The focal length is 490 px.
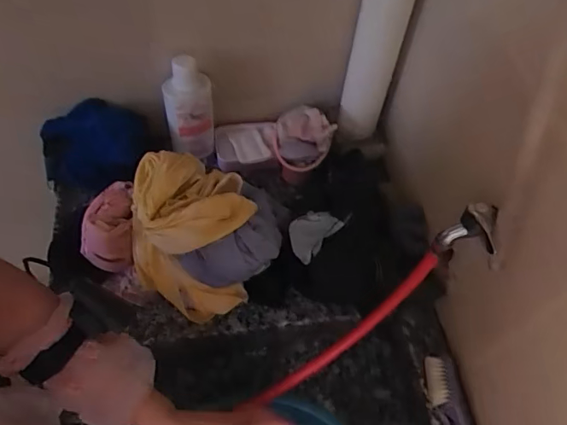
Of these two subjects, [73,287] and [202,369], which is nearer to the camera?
[73,287]

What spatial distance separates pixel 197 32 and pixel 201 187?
0.863 ft

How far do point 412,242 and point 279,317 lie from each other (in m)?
0.24

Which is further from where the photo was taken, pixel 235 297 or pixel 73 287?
pixel 235 297

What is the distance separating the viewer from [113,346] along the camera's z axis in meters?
0.52

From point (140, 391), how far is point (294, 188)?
0.47 metres

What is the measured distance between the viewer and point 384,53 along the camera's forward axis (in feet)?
2.61

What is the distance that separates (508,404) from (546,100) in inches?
16.31

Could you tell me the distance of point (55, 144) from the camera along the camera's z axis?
0.86m

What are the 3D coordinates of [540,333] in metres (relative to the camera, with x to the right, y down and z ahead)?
(0.299, 0.140, 0.569)

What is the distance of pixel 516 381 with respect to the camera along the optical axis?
0.63 meters

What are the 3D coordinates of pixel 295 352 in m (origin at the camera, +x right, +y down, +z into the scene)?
(0.021, 0.260, 0.910)

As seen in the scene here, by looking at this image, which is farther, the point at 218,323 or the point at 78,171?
the point at 78,171

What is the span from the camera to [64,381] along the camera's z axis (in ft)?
1.61

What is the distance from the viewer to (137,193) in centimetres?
68.8

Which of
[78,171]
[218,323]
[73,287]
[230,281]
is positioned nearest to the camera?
[73,287]

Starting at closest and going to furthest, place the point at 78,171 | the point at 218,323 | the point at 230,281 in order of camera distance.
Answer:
the point at 230,281
the point at 218,323
the point at 78,171

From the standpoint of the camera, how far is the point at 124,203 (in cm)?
73.3

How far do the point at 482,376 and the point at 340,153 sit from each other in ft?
1.43

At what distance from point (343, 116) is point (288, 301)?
34.6 cm

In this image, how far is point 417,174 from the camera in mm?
922

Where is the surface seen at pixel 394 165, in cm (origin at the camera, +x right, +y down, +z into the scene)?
(21.2, -9.0, 93.2)

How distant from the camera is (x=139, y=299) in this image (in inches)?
29.68
